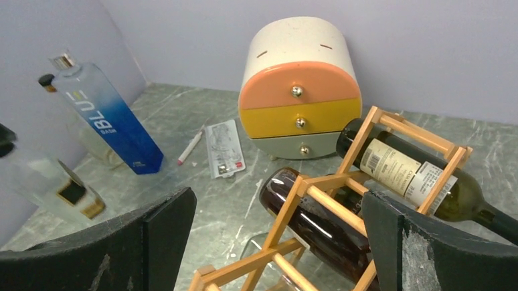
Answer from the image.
If an outpainting tool extended the scene outward past the labelled wine bottle at (401, 167), away from the dark bottle at (314, 224), which border would grow, left or right? right
With y measured upward from the image's bottom edge, is the y of the dark bottle at (314, 224) greater than the y of the labelled wine bottle at (401, 167)? no
Sweeping a sheet leftward across the whole view, which ends up covered last: the labelled wine bottle at (401, 167) or the dark bottle at (314, 224)? the dark bottle
